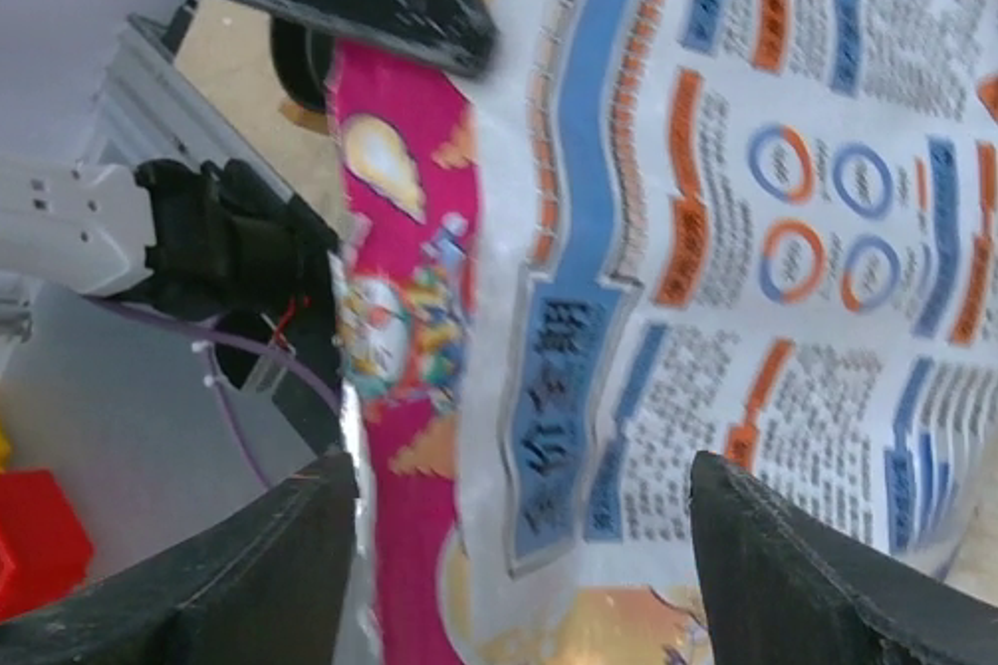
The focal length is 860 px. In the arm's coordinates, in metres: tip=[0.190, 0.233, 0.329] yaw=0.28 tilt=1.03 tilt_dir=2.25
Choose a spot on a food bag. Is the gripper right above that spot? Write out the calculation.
Food bag: at (687, 247)
Going straight down, the gripper lands at: (874, 476)
Offset right in the image ≈ -0.006 m
Offset up in the image ≈ 0.067 m
Image right, in the arm's axes = (cos(yaw), sin(yaw)) = (cos(0.28), sin(0.28)) = (0.961, 0.276)
Image up, in the arm's axes = (-sin(yaw), cos(yaw)) = (-0.276, 0.961)
Move = offset right × image right + offset up × image up = -0.006 × (0.961, 0.276) + 0.067 × (-0.276, 0.961) = (-0.024, 0.063) m
Target = tip + move = (0.190, 0.233) + (-0.024, 0.063) = (0.166, 0.296) m
Distance to move = √((-0.024)² + 0.063²) = 0.067 m
Lined up (within 0.02 m)? 0.067 ≥ 0.02, so no
